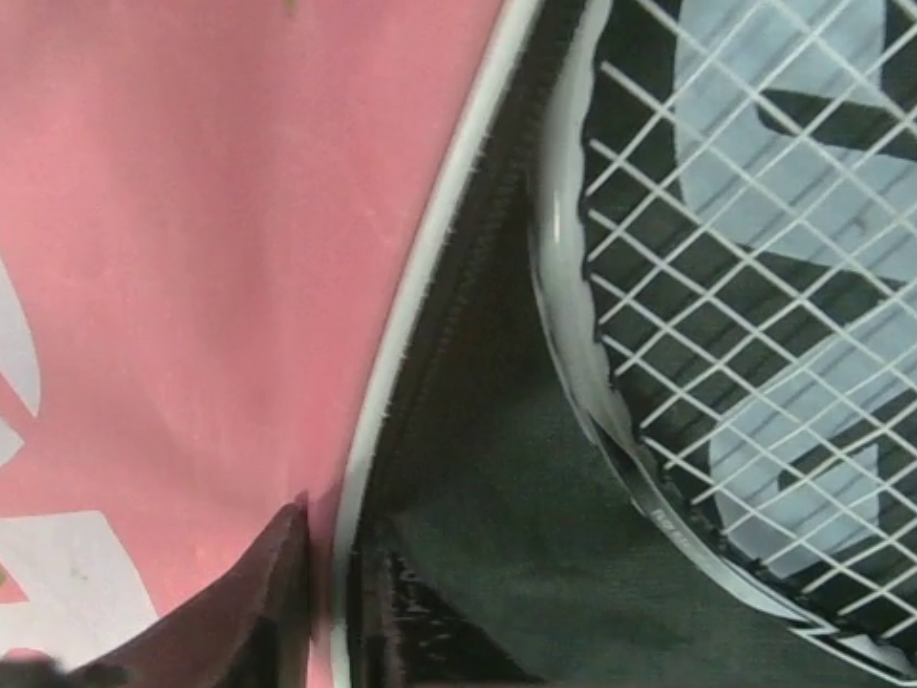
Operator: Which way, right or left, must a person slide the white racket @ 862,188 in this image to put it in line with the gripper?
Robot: Left
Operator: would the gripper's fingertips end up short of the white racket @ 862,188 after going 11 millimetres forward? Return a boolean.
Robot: True
